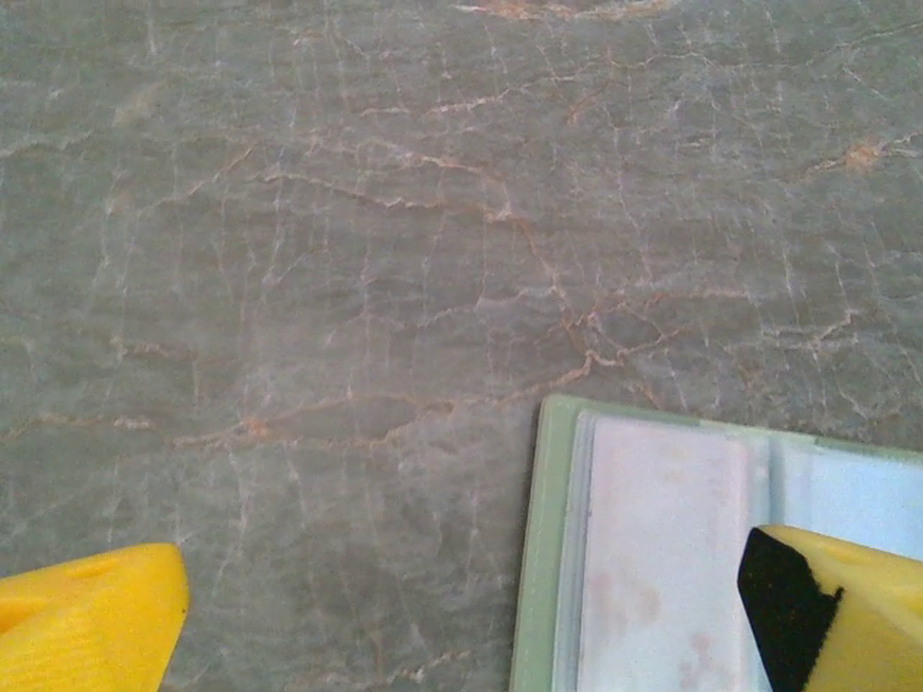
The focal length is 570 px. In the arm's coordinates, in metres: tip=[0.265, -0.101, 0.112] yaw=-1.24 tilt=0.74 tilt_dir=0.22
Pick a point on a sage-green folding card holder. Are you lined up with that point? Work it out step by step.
Sage-green folding card holder: at (537, 575)
Where the gripper would land if lowered straight down: (435, 533)
Error right in the picture ≈ 0.033 m
Error up in the picture ≈ -0.014 m
Picture right, in the arm's axes = (cos(yaw), sin(yaw)) = (cos(-1.24), sin(-1.24)) = (0.325, -0.946)
Picture up, in the arm's axes = (-sin(yaw), cos(yaw)) = (0.946, 0.325)
Move = error right × picture right + error up × picture up = 0.033 × (0.325, -0.946) + (-0.014) × (0.946, 0.325) = (-0.003, -0.036) m
New position = tip + move = (0.265, -0.101) + (-0.003, -0.036) = (0.262, -0.137) m
Distance to move = √((-0.003)² + (-0.036)²) = 0.036 m
Lined up (within 0.02 m)? 0.036 ≥ 0.02, so no
